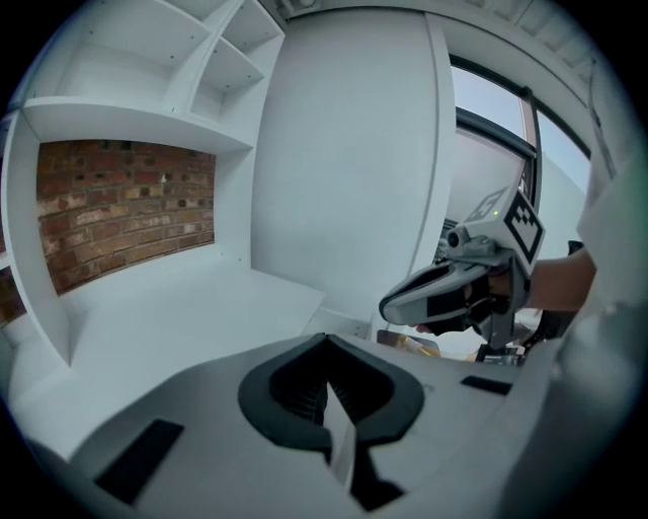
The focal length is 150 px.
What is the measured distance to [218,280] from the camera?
1.665 ft

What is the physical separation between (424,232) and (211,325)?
3.053 ft

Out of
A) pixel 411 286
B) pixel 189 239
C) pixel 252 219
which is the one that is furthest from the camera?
pixel 252 219

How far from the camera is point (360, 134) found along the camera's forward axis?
2.130 feet

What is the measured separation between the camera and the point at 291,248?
928 mm

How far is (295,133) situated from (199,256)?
832mm

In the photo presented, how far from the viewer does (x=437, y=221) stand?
0.655 metres

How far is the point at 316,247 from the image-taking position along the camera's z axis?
2.887ft

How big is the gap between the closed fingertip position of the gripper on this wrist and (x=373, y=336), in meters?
0.365

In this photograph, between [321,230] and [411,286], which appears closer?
[411,286]

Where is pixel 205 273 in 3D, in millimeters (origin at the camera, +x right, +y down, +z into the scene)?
(-482, 58, 526)

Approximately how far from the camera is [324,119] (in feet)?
2.190

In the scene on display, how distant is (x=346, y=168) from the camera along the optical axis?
0.720 metres

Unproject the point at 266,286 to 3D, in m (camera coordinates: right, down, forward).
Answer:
(-0.211, 0.102, 0.538)

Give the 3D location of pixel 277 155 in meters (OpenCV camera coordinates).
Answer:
(-0.275, -0.618, 0.791)

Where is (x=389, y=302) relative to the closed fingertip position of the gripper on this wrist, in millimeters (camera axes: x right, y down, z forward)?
(56, -10, 31)

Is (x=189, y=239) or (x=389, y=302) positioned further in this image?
(x=189, y=239)

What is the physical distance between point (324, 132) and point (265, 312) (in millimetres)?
905

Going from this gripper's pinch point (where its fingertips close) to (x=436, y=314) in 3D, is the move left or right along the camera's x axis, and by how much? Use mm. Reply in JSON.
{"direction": "right", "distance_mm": 94}

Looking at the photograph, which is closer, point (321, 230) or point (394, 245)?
point (394, 245)

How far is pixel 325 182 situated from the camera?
76.8 cm

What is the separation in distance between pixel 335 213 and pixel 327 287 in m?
0.443

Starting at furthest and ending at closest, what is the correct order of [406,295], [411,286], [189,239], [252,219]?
[252,219], [189,239], [411,286], [406,295]

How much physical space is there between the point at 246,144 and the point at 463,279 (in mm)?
695

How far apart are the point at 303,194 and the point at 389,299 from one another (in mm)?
806

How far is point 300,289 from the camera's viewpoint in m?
0.554

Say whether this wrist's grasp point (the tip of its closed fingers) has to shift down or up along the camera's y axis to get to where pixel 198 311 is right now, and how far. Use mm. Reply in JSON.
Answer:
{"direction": "down", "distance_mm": 95}
